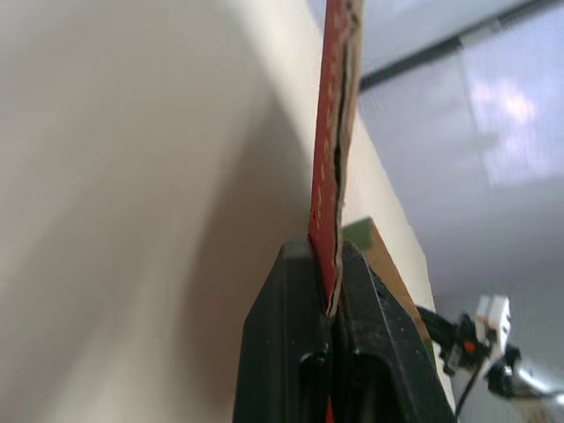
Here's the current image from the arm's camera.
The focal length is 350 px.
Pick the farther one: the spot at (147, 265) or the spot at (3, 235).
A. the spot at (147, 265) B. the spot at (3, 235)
A.
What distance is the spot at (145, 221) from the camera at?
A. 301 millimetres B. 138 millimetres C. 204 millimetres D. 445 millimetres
B.
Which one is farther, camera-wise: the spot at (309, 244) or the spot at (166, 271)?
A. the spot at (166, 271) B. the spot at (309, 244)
A.
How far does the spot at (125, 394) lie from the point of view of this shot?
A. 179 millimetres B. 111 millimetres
B.
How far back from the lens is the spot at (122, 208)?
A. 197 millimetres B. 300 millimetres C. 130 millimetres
C.
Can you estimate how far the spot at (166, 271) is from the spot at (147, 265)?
9 millimetres.
